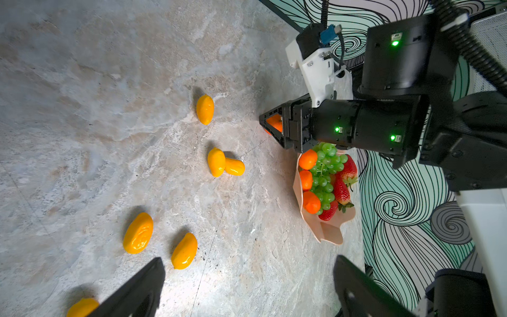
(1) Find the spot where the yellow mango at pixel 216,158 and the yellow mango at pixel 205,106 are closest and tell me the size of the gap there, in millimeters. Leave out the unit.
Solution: 33
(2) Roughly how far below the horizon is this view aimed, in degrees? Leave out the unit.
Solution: 48
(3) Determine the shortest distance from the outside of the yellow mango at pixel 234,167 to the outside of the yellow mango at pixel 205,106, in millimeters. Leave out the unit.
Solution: 55
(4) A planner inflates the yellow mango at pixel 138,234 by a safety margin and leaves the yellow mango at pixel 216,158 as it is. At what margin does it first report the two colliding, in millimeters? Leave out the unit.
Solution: 90
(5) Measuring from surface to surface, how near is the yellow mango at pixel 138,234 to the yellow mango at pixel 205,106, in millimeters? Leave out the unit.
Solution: 125
